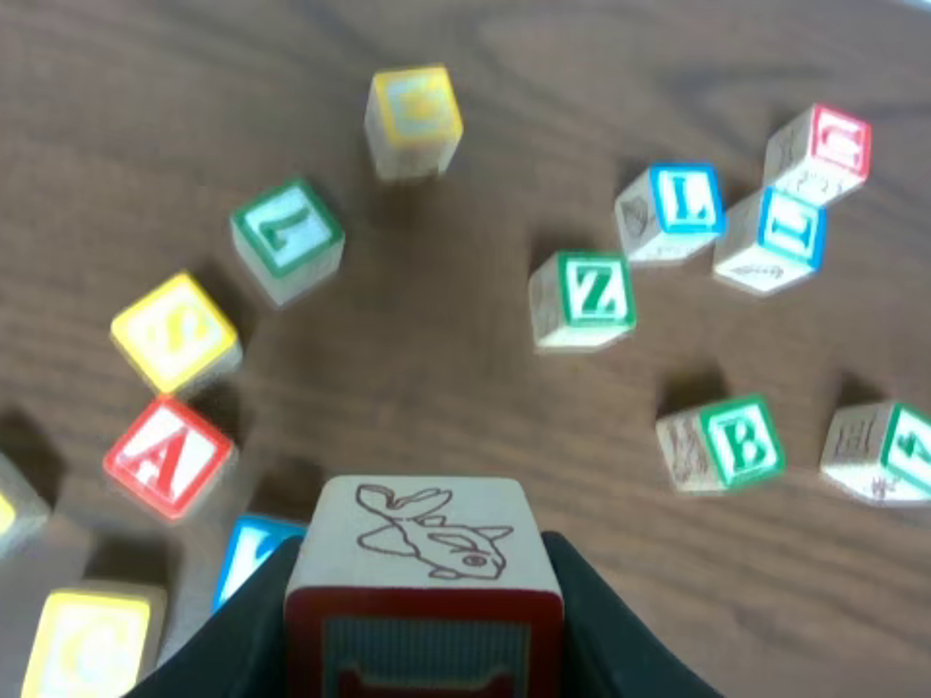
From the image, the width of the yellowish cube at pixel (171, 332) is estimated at 1.2 inches.
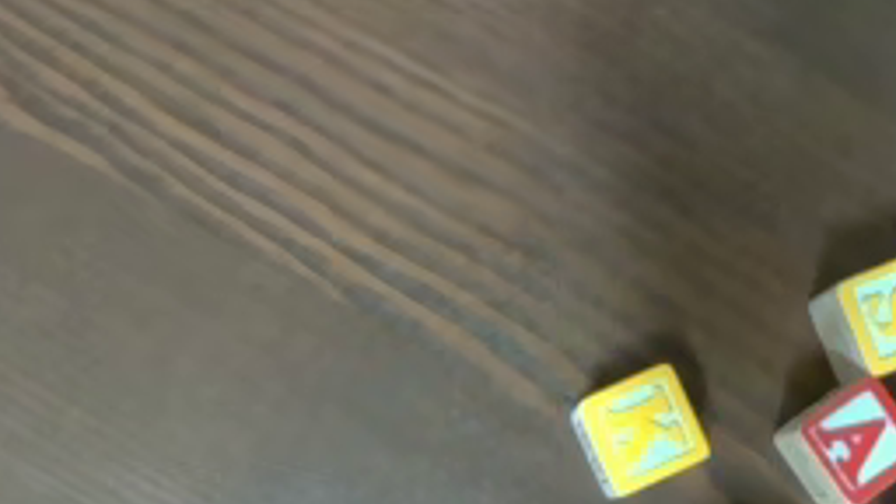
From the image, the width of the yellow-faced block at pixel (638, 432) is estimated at 1.3 inches.
